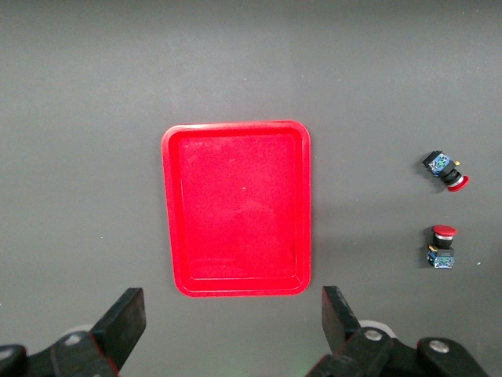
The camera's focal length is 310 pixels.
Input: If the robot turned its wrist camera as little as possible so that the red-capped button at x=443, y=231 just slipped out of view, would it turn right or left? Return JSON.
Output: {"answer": "left"}
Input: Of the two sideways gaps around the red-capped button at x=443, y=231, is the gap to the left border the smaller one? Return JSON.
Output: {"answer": "no"}
